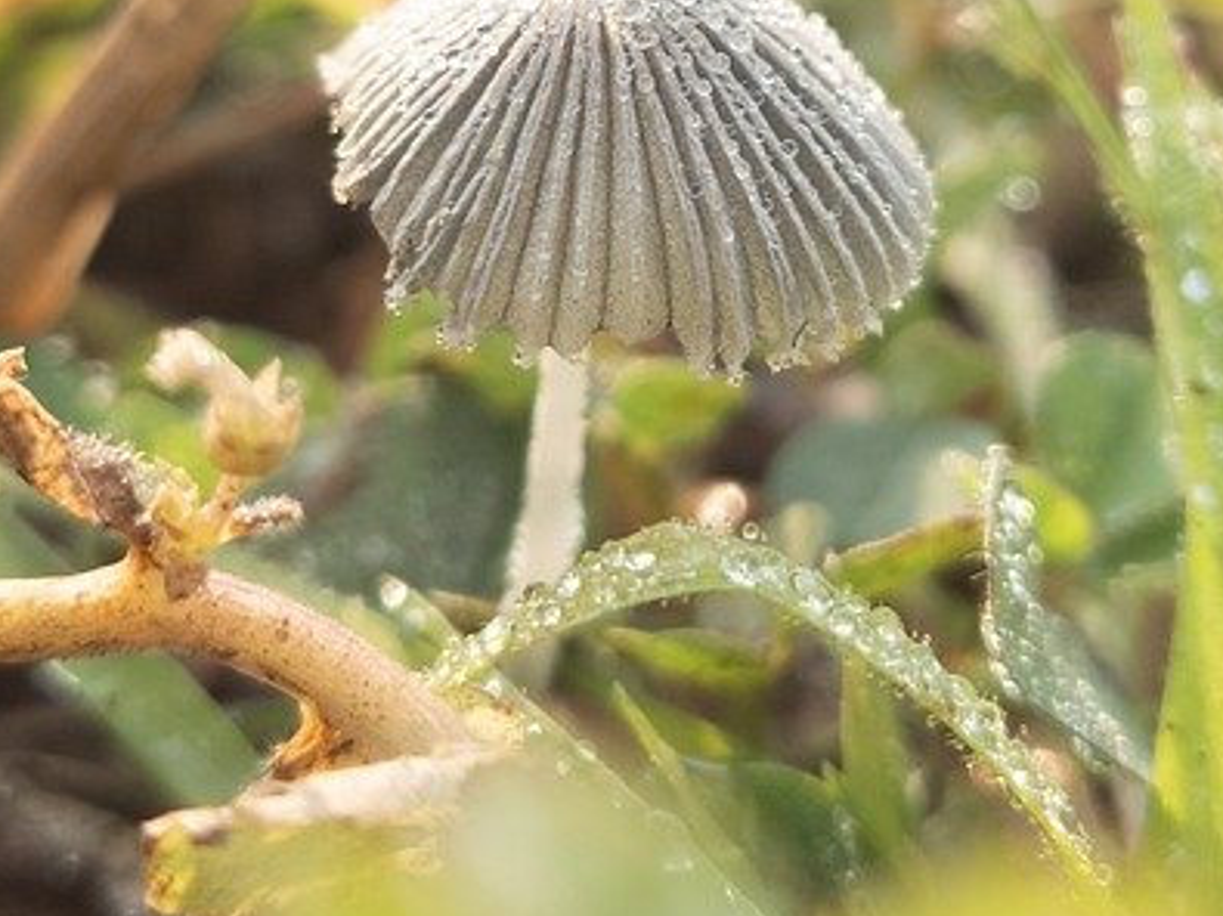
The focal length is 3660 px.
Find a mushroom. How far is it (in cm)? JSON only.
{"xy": [626, 168], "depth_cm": 11.1}
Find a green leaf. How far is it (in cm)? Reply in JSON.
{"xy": [812, 611], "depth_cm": 10.7}
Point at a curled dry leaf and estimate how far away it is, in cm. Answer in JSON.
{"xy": [116, 481], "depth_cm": 10.2}
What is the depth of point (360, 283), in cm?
15.5
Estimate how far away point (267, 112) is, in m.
0.155
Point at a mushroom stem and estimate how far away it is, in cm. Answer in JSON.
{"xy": [552, 475], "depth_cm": 12.1}
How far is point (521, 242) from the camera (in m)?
0.111
